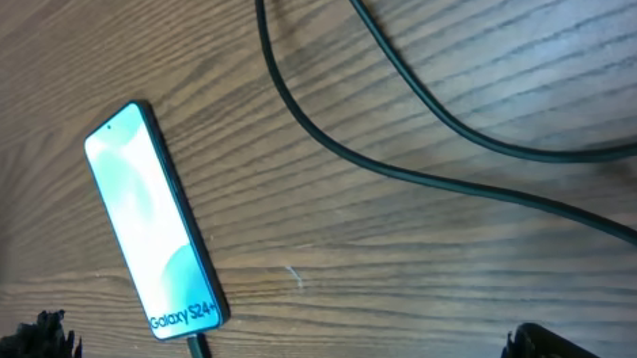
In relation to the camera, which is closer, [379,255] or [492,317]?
[492,317]

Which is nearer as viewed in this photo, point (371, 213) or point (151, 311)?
point (371, 213)

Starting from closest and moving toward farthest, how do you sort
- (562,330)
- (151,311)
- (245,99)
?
(562,330)
(245,99)
(151,311)

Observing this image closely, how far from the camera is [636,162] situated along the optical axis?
0.558ft

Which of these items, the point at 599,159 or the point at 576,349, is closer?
the point at 576,349

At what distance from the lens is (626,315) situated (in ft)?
0.58

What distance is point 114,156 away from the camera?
11.88 inches

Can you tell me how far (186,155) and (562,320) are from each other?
0.729 feet

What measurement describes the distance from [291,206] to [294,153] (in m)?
0.03

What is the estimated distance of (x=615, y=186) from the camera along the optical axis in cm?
17.4

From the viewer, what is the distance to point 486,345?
20.6 centimetres

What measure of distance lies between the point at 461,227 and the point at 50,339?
16.9 centimetres

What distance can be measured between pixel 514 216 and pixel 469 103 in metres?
0.05

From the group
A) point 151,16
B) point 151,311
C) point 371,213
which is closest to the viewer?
point 371,213

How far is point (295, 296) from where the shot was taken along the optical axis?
255mm

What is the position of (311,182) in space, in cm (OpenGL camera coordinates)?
(-0.4, -0.2, -23.9)

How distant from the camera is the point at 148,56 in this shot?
0.937 feet

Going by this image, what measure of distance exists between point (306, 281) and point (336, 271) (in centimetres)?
2.1

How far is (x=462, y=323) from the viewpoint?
210 mm

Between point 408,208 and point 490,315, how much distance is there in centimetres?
6.1

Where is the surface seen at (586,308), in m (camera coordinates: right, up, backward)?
(0.110, -0.054, -0.185)

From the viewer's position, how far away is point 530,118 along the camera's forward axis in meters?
0.18

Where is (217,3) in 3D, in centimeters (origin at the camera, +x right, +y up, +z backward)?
(-5.8, 10.2, -25.3)
